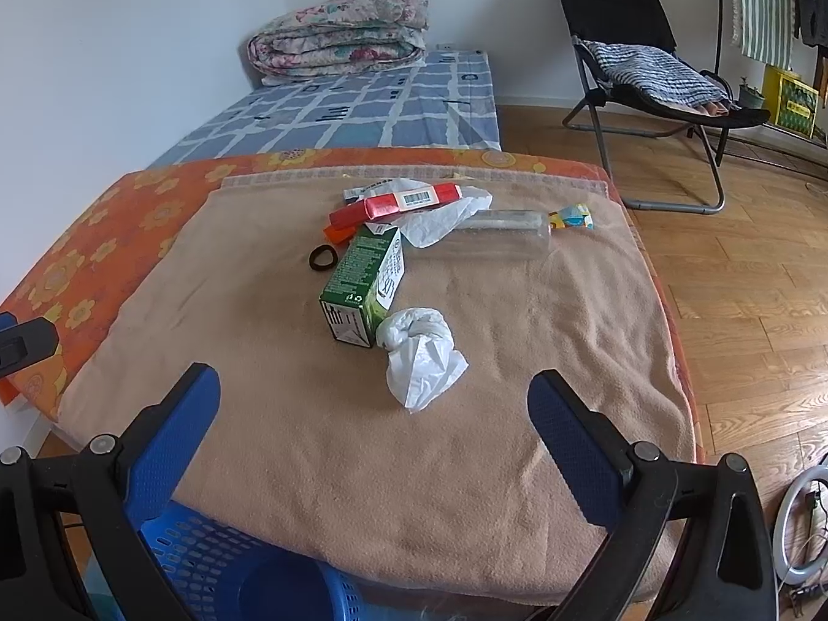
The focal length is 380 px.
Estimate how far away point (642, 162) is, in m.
1.181
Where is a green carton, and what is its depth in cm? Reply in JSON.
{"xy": [367, 285], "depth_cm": 32.3}
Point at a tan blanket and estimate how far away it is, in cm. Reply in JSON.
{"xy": [520, 353], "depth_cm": 32.1}
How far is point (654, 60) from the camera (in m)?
0.920
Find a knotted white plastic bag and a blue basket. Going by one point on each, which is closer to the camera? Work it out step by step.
Knotted white plastic bag: pixel (419, 353), depth ≈ 28.1 cm
Blue basket: pixel (244, 567), depth ≈ 38.5 cm
Comparison: 28.1 < 38.5
Closer to the camera: knotted white plastic bag
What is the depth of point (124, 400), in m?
0.328
